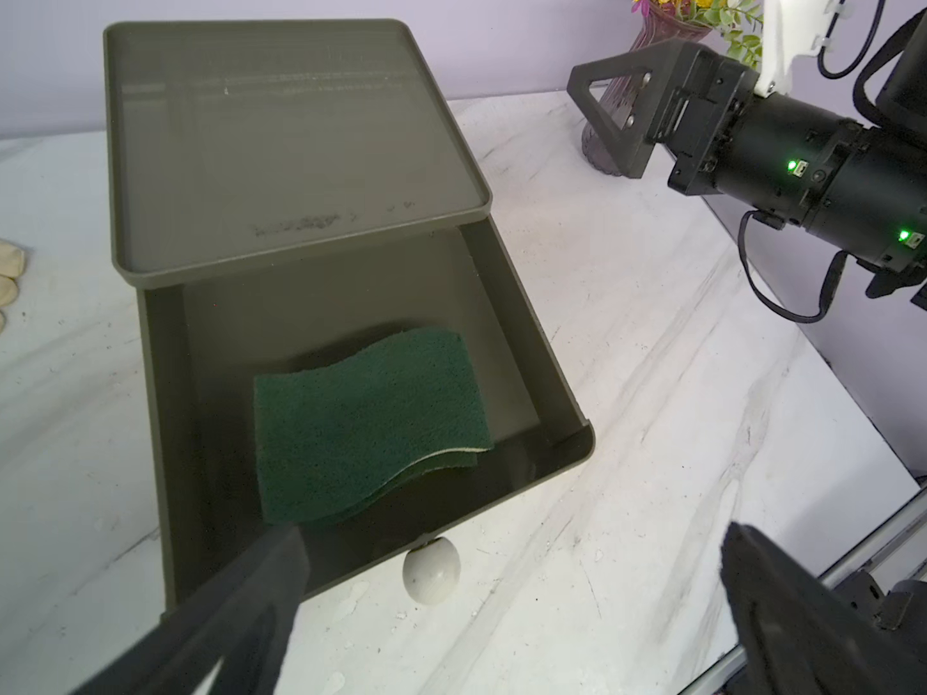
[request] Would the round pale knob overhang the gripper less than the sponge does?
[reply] yes
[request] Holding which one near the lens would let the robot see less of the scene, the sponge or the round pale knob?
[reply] the sponge
